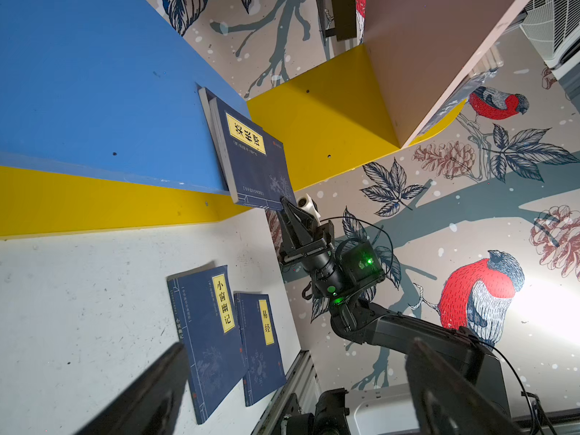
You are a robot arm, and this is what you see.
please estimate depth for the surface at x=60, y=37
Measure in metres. It's roughly 0.158 metres from the lens.
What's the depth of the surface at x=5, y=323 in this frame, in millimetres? About 202 millimetres.
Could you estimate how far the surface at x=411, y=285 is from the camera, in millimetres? Maybe 737 millimetres.
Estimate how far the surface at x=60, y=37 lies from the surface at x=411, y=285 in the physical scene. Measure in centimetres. The distance is about 83.0 centimetres.
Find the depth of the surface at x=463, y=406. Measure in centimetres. Depth: 6.4 centimetres.
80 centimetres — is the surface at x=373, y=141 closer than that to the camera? Yes
